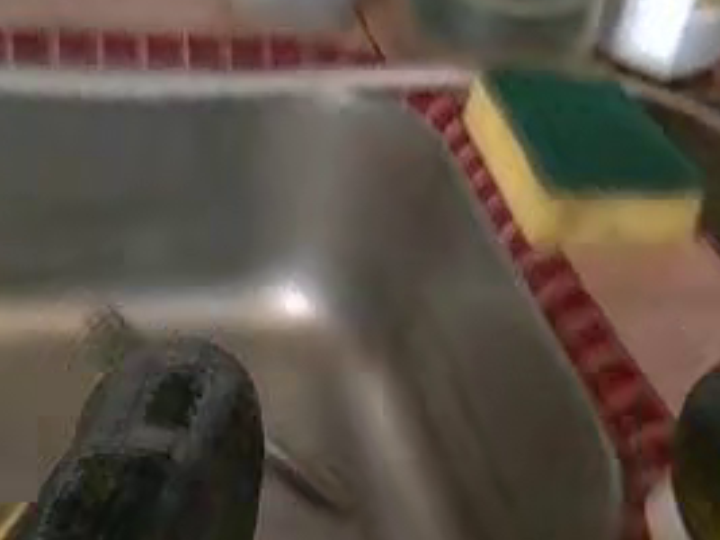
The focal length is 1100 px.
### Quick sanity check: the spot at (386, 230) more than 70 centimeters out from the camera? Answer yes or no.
No

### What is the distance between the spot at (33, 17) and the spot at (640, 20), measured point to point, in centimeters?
I get 28.9 centimeters.

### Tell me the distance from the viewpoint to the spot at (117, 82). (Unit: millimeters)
Estimated at 475 millimeters.

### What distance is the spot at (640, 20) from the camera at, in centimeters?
I'd estimate 53.8 centimeters.

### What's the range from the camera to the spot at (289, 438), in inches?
20.2 inches.

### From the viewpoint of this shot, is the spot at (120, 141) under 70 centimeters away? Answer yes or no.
Yes

